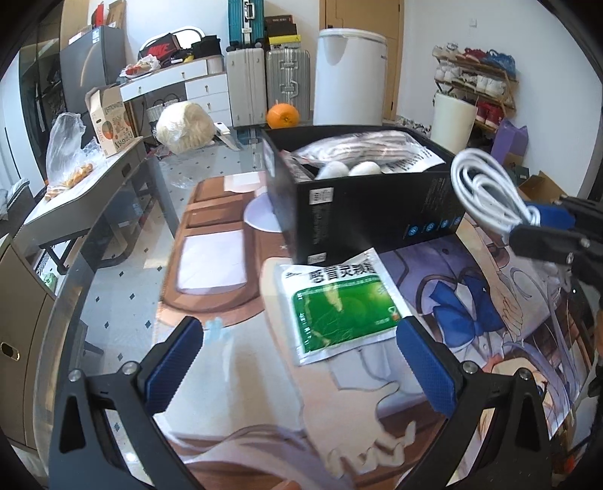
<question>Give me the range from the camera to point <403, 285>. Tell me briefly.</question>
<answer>Looks like 16.2 cm.</answer>
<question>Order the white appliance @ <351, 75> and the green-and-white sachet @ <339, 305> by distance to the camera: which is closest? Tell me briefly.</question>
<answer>Should be the green-and-white sachet.</answer>
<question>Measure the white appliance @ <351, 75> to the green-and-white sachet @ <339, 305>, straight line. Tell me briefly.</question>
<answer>Best guess: 37.9 cm.</answer>
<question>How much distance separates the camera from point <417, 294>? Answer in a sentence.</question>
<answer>The camera is 15.5 cm from point <417, 294>.</answer>
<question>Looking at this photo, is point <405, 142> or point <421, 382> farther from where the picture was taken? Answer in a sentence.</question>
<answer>Point <405, 142> is the farther one.</answer>
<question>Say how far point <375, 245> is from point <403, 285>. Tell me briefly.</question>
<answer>About 3.8 cm apart.</answer>
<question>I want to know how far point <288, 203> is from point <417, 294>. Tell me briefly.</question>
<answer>Looks like 11.4 cm.</answer>
